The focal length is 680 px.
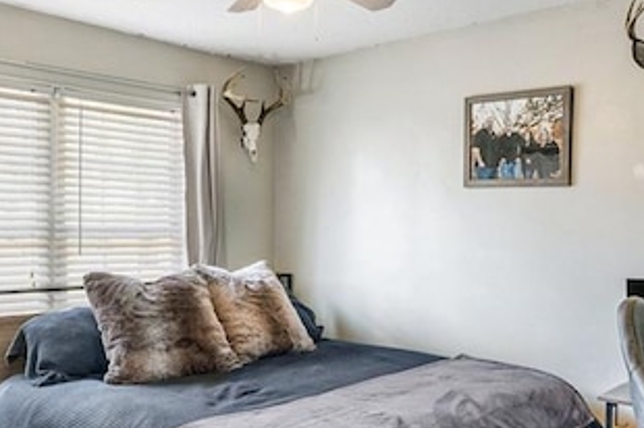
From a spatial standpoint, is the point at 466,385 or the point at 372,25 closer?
the point at 466,385

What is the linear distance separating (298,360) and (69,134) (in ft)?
5.98

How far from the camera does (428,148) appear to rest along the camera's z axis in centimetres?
404

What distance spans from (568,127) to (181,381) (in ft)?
7.42

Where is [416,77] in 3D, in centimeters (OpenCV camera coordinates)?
(58, -82, 410)

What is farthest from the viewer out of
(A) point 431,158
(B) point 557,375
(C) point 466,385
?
(A) point 431,158

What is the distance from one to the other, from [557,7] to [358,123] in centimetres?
145

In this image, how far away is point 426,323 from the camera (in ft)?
13.3

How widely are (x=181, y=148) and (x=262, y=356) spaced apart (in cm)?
157

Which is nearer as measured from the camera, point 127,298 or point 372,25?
point 127,298

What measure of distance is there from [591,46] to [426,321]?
1779mm

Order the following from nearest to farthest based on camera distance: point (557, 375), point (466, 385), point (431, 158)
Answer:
point (466, 385) < point (557, 375) < point (431, 158)

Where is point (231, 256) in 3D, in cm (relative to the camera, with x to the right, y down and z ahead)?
(-61, 30, 466)

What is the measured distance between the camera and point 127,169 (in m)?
4.15

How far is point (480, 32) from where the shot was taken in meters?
3.78

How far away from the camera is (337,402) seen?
2.65 m

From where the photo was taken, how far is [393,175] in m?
4.23

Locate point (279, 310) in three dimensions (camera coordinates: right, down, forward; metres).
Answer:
(-0.23, 0.53, 3.69)

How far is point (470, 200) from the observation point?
3831 mm

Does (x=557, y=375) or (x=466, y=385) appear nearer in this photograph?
(x=466, y=385)

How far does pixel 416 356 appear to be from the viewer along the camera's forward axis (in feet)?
11.9

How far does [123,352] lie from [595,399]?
227 cm

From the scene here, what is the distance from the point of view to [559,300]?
344 centimetres
